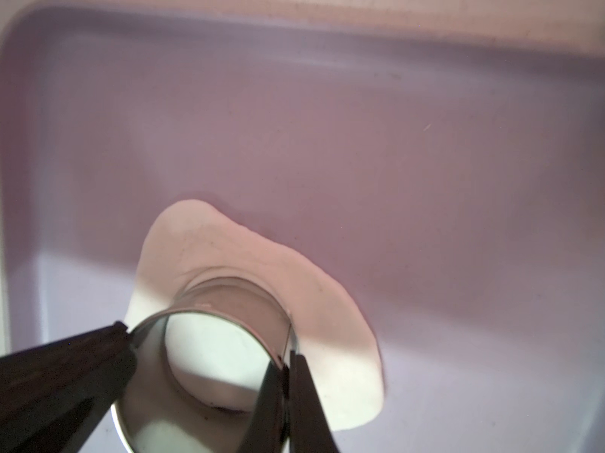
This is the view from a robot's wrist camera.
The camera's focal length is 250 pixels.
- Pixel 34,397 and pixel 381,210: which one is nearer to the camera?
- Pixel 34,397 is closer.
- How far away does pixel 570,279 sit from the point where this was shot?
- Depth: 10.5 cm.
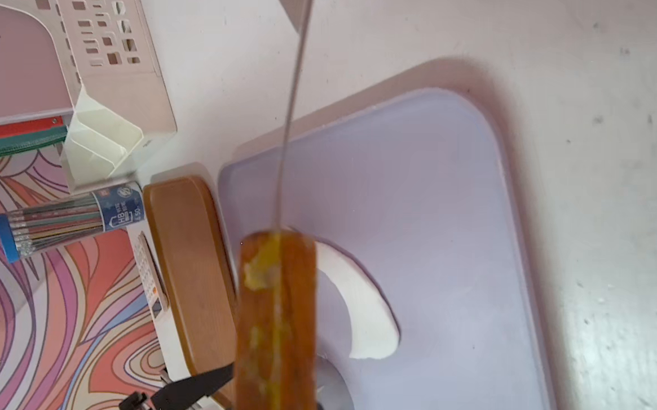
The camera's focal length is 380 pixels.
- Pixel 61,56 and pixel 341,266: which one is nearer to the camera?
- Pixel 341,266 is closer.
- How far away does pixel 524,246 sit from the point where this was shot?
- Depth: 19.3 cm.
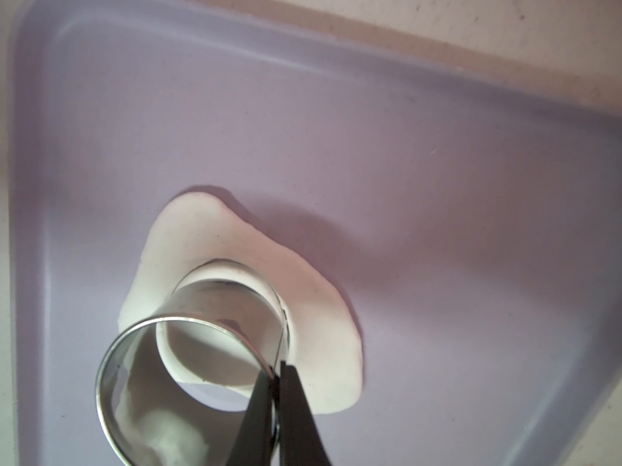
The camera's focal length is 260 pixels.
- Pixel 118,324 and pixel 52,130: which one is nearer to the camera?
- Pixel 52,130 is closer.
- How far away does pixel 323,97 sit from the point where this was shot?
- Depth: 11.2 cm.
